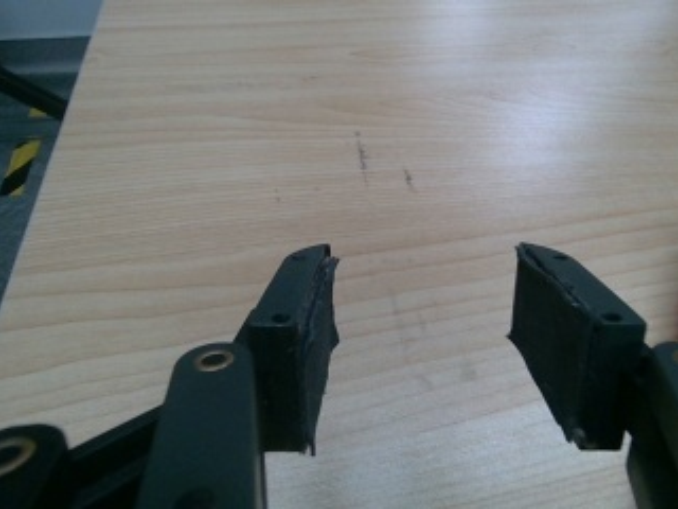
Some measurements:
In this image, is point (242, 34) over 20 centimeters away from the camera?
[1] No [2] Yes
[2] Yes
In this image, is point (128, 457) over 3.6 centimeters away from the camera?
[1] No [2] Yes
[2] Yes
In this image, is point (393, 249) over 10 centimeters away from the camera?
[1] No [2] Yes
[2] Yes
In this image, is point (26, 92) over 70 centimeters away from the camera?
[1] Yes [2] No
[1] Yes
In this image, is point (378, 111) over 60 centimeters away from the camera?
[1] Yes [2] No
[2] No
In this image, is point (662, 259) over 10 centimeters away from the camera?
[1] Yes [2] No
[1] Yes
At what distance from the camera does point (195, 285) appear?
[1] 34.2 centimeters [2] 18.9 centimeters
[2] 18.9 centimeters
Point (378, 111) from point (195, 285), distance?
[1] 14.1 centimeters [2] 64.5 centimeters [3] 30.1 centimeters [4] 138.1 centimeters
[1] 14.1 centimeters
